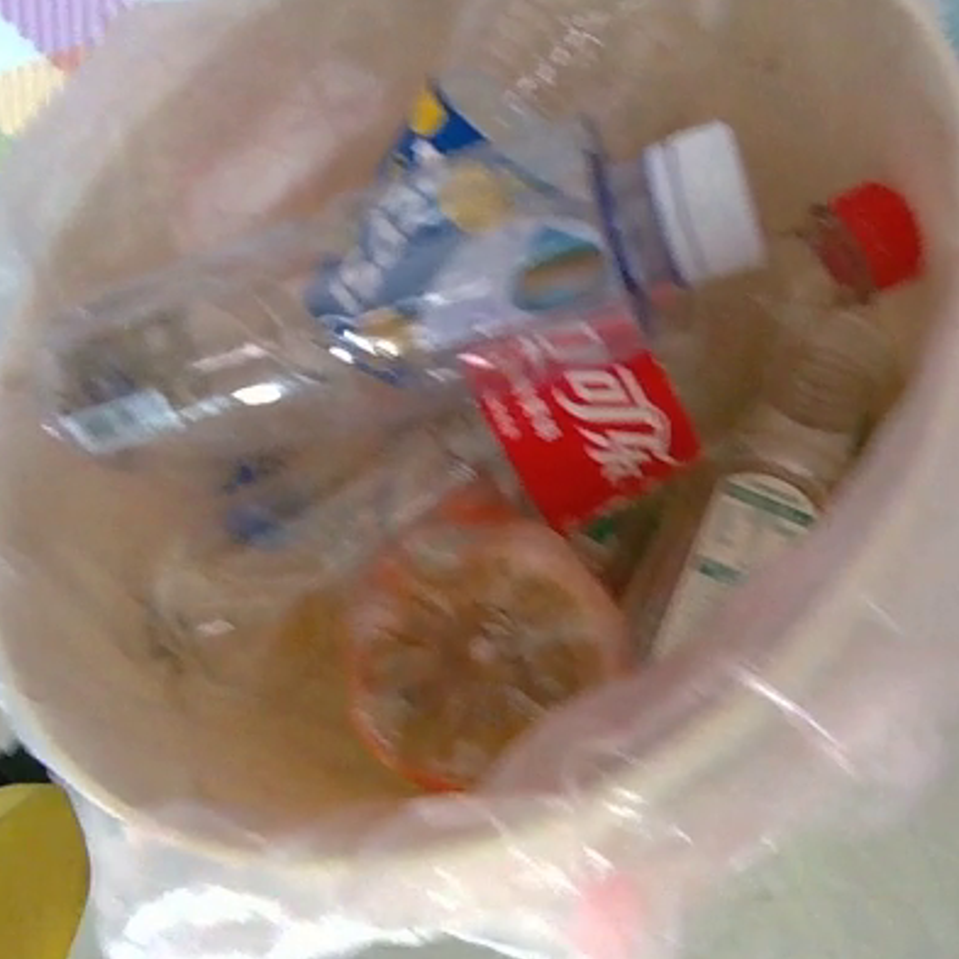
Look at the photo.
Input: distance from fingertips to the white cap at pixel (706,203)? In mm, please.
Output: 147
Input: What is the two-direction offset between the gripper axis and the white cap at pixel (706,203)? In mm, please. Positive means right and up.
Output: [33, 33]
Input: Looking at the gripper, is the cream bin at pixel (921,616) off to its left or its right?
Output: right
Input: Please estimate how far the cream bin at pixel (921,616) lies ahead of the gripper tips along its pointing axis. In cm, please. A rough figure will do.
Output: 7
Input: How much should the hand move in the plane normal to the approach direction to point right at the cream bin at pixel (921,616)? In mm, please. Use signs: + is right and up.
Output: [62, -21]
